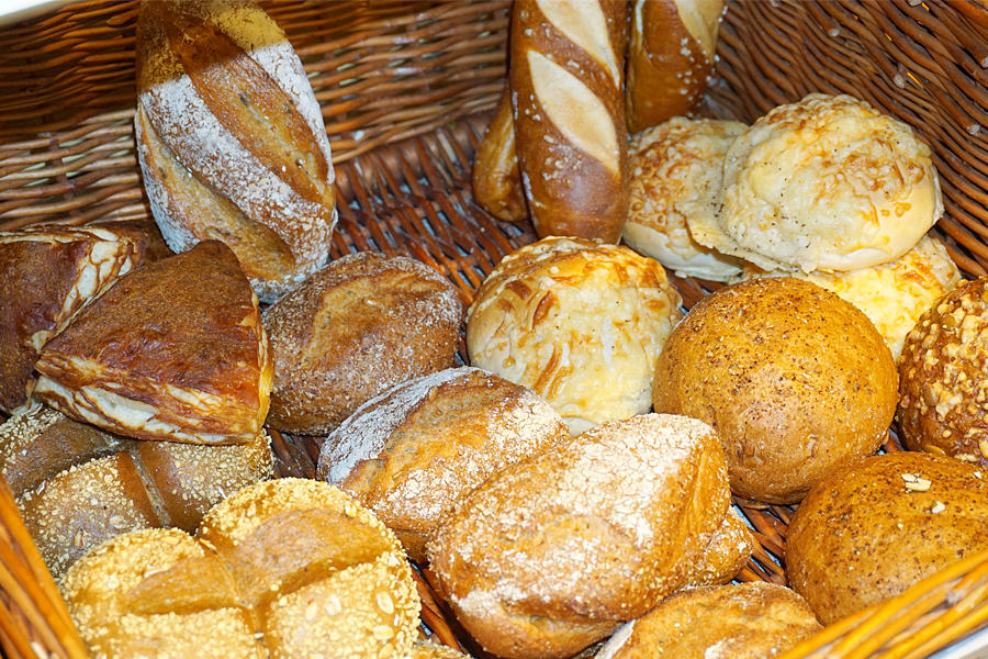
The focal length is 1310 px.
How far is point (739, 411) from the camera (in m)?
0.51
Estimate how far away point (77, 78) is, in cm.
58.8
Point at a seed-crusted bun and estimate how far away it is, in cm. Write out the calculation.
Pixel: (824, 188)
Edges: (688, 219), (934, 170)
Apparent span = √((934 - 688)² + (219 - 170)²) = 251 px
Physical span ≈ 10.8 cm
Depth = focal length × physical span / apparent span = 1310 × 10.8 / 251 = 56.4 cm
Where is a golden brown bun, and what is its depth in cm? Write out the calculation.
Pixel: (779, 383)
Edges: (672, 333), (885, 432)
Apparent span = √((885 - 672)² + (432 - 333)²) = 235 px
Physical span ≈ 9.2 cm
Depth = focal length × physical span / apparent span = 1310 × 9.2 / 235 = 51.3 cm
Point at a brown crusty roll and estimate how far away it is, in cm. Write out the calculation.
Pixel: (434, 446)
Edges: (330, 483), (546, 402)
Apparent span = √((546 - 330)² + (483 - 402)²) = 231 px
Physical span ≈ 9.0 cm
Depth = focal length × physical span / apparent span = 1310 × 9.0 / 231 = 51.0 cm
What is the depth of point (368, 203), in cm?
68.5
